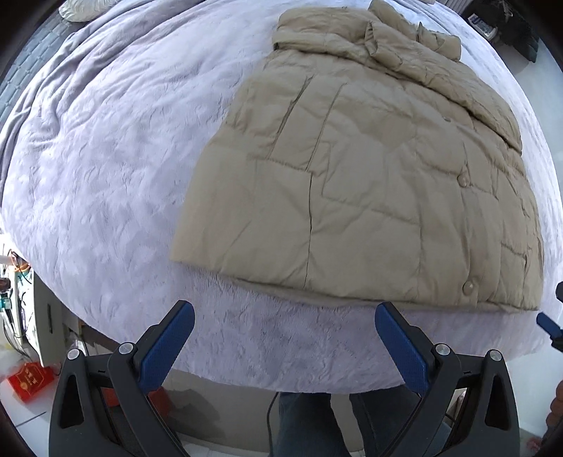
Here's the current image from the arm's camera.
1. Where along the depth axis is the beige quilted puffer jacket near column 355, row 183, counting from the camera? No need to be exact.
7in
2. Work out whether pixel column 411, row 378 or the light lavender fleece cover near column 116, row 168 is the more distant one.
The light lavender fleece cover near column 116, row 168
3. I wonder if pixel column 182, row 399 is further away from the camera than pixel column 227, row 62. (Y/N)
Y
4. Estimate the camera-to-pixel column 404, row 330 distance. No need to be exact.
3in
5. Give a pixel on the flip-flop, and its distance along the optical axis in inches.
Not in frame
